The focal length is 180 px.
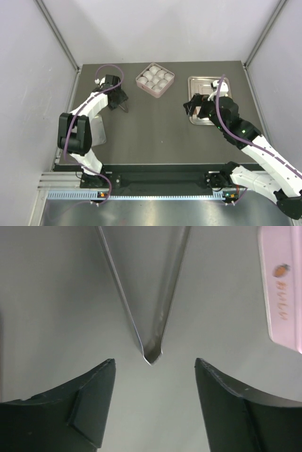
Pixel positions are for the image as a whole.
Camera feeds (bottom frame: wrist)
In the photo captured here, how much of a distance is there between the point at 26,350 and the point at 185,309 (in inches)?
7.11

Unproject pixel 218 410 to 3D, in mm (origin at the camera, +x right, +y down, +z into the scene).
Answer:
(33, 36, 92)

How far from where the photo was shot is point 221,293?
0.23 meters

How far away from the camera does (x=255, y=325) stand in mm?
263

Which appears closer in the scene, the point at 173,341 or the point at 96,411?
the point at 96,411

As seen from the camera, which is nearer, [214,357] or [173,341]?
[173,341]

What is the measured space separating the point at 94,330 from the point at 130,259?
8.4 cm

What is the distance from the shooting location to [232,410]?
7.6cm

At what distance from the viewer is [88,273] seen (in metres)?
0.18

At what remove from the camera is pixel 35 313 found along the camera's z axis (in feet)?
0.59

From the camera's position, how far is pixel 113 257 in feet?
0.60

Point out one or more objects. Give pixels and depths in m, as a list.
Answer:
- bench (57, 296): 0.180 m

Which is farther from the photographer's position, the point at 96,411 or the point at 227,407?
the point at 96,411

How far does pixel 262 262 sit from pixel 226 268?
0.05 metres

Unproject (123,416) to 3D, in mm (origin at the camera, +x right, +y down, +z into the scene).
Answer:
(-41, 106, 251)

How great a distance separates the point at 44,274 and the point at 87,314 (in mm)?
53

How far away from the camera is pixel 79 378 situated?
0.327ft

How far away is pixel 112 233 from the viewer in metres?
0.17
